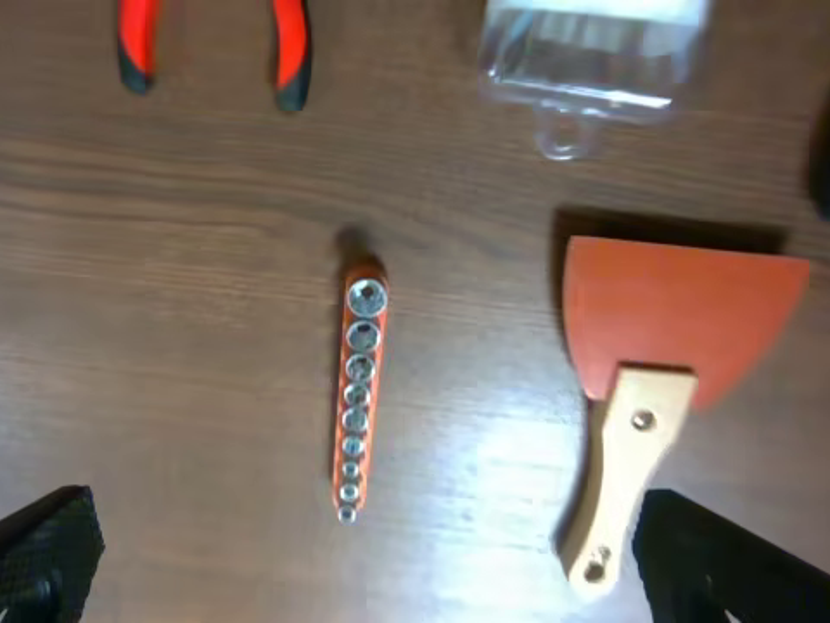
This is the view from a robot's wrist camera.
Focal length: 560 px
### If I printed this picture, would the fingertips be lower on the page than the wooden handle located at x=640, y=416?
Yes.

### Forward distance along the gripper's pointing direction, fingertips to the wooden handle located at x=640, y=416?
135mm.

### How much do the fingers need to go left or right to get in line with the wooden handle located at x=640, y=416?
Right: 123mm.

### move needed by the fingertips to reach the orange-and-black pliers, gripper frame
Left: 82mm, up: 74mm, forward: 151mm.

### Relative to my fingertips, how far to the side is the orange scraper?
Right: 128mm.

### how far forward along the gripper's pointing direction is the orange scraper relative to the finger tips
138mm.

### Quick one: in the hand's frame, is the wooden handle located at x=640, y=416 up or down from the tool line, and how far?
Down: 75mm.

